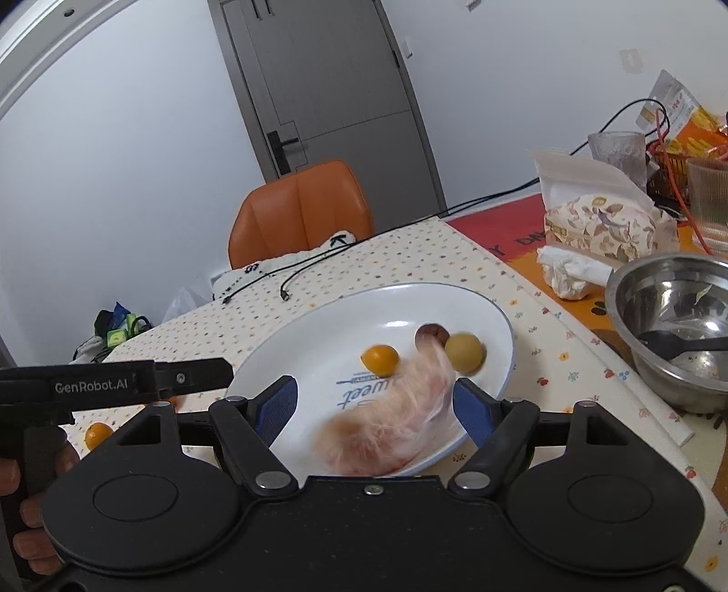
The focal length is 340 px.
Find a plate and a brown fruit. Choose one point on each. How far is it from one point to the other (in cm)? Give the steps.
Plate: at (319, 348), depth ≈ 29.6 cm
Brown fruit: at (463, 348), depth ≈ 21.5 cm
Offset in the image plane ≈ 10.7 cm
Depth offset = 29.6 - 21.5 = 8.1 cm
Straight-line distance = sqrt(offset in the image plane^2 + depth offset^2) = sqrt(10.7^2 + 8.1^2) = 13.4 cm
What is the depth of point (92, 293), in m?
1.61
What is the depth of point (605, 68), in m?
0.48
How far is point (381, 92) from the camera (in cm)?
155.4
